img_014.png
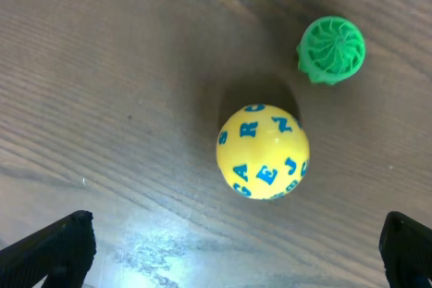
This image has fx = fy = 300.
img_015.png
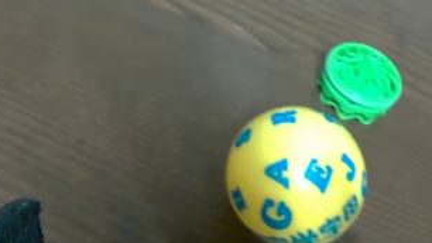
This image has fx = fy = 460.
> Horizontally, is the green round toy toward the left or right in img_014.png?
right
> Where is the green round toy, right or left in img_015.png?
right
